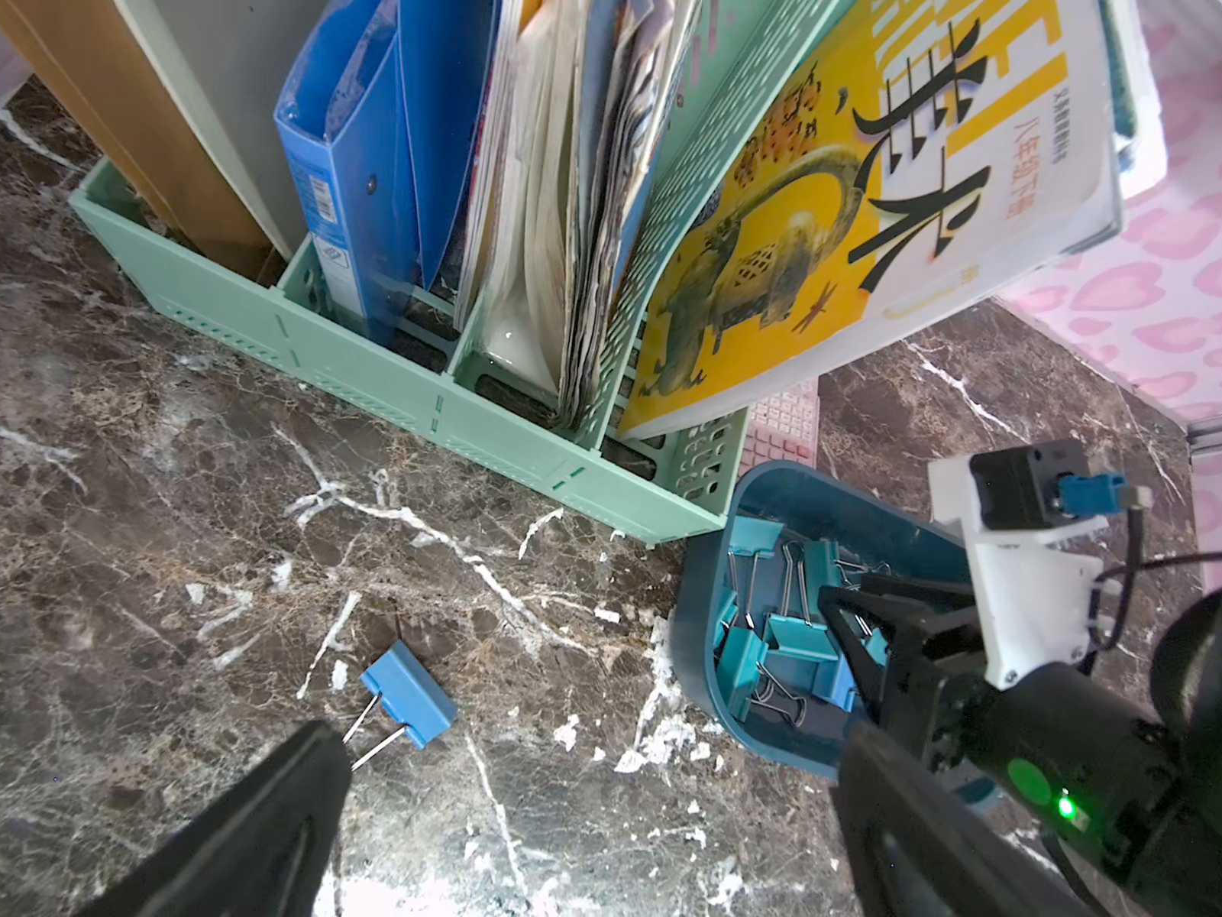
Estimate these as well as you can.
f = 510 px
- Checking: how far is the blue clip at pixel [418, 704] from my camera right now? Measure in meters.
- The camera is 0.273 m from the blue clip at pixel [418, 704].
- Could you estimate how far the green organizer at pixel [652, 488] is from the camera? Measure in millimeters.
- The green organizer at pixel [652, 488] sits about 270 mm away.
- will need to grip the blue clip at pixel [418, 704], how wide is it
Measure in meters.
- 0.030 m
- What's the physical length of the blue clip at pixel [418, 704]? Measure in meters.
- Looks like 0.050 m.
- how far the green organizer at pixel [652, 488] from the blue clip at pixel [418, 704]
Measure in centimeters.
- About 16.4 cm, straight-line.
